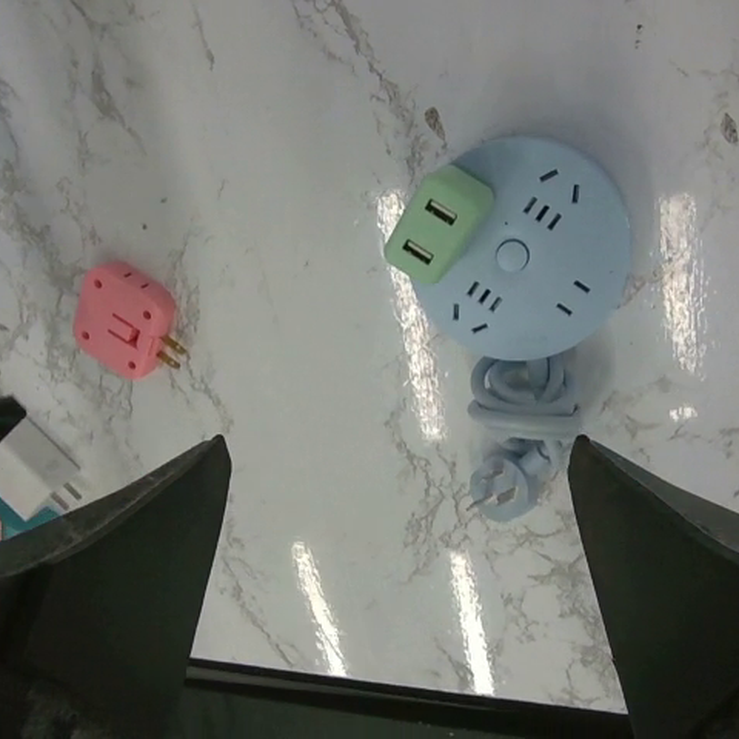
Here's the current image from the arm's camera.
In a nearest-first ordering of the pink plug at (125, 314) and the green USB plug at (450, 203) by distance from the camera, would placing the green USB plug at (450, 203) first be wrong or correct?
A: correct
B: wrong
A
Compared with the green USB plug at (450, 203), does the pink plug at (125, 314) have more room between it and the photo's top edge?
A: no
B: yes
B
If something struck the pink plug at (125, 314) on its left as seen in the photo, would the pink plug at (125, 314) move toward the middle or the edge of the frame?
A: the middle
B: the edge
A
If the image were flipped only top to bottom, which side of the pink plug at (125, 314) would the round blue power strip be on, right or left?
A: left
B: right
B
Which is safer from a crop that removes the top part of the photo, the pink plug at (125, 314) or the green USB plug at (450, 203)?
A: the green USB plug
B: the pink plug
B
